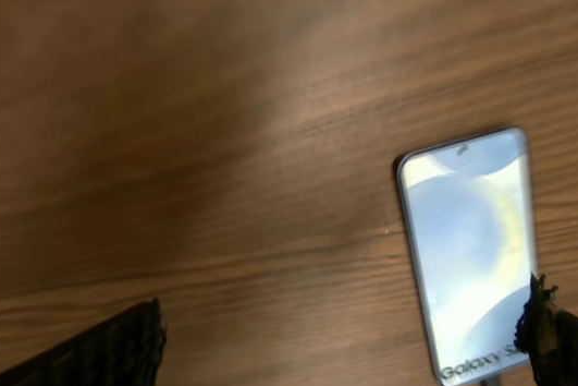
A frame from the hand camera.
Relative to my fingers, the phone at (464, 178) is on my right.
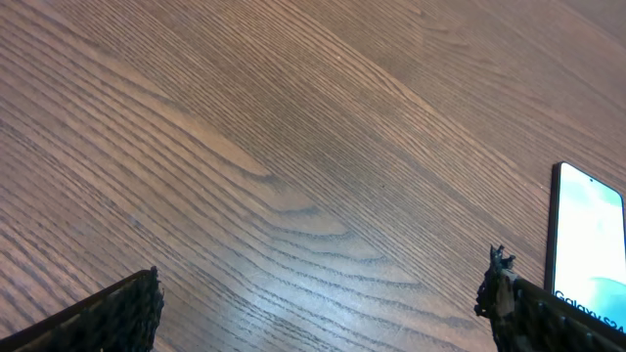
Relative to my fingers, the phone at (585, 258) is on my right.
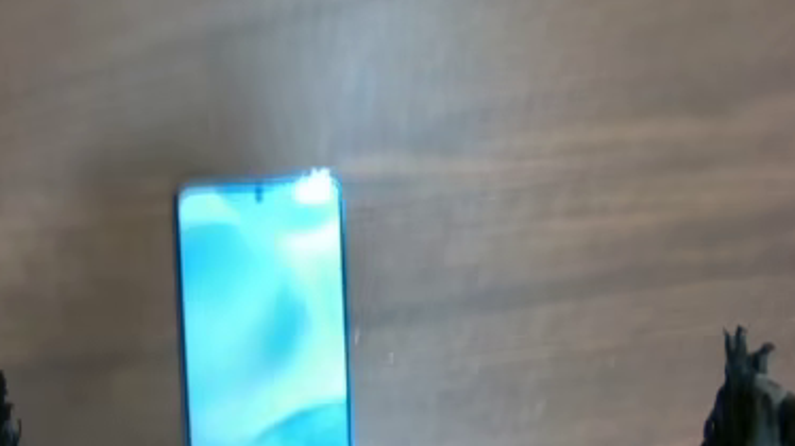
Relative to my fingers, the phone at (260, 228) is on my left.
